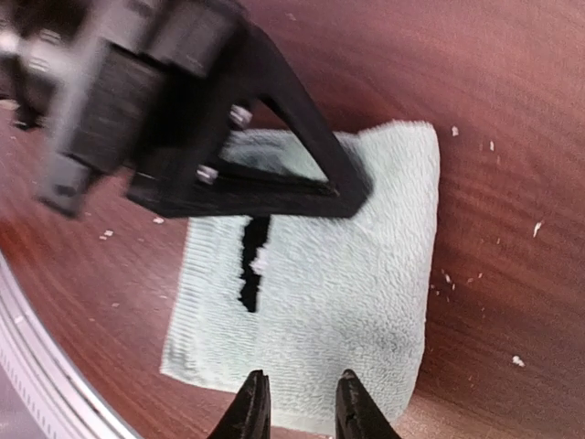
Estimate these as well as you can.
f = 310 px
What's the z-distance of the surface at x=247, y=260 from the camera in m? No need to be exact. Leave out the unit.
=> 0.15
Does the camera see the surface at x=493, y=58 from a shorter distance than the surface at x=327, y=197? Answer yes or no.
=> No.
For the surface at x=226, y=284 and the surface at x=424, y=214, how much farther from the camera is the first in m? No need to be exact. Leave out the unit.
=> 0.03
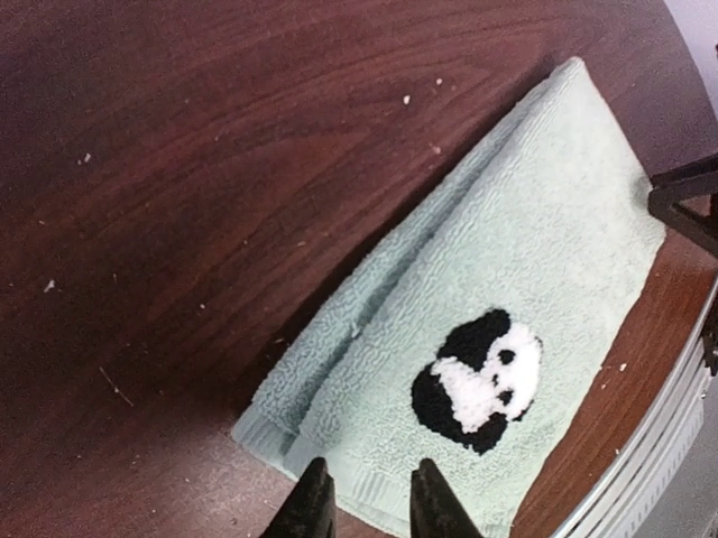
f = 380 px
What's the z-distance of the surface at x=267, y=508 from the camera in m? No need to be exact. Leave out the unit.
=> 0.13
Does the camera see the surface at x=482, y=29 from a shorter distance than the surface at x=194, y=363? Answer yes or no.
=> No.
For the surface at x=634, y=317 and the surface at x=143, y=344, how much farther from the camera is the first in m? No need to be exact. Leave out the unit.
=> 0.10
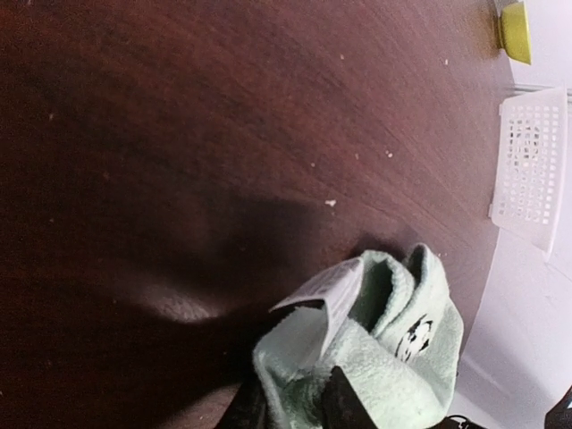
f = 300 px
What's the z-distance of the surface at x=246, y=322 from the camera in m? No need to be exact. Leave out the unit.
=> 0.09
Does the camera see the surface at x=131, y=99 from a shorter distance than the surface at x=362, y=168? Answer yes or no.
=> Yes.
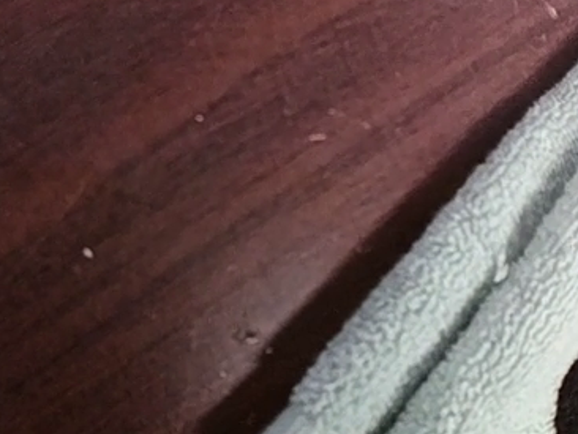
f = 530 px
What's the z-distance of the surface at x=206, y=112 from the camera in m? No need to be exact. Leave out the unit.
=> 0.08
